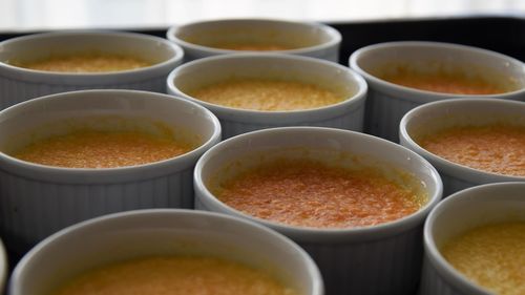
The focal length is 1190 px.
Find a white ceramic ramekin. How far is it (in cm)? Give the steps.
Position in the image: (274, 70)
Endpoints: (169, 79), (364, 100)
Apparent size = √((364 - 169)² + (100 - 79)²) = 196 px
Physical size ≈ 8.9 cm
Depth = focal length · physical size / apparent size = 1190 · 8.9 / 196 = 54.0 cm
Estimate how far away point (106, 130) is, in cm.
49.9
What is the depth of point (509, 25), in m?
0.631
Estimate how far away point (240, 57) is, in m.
0.556
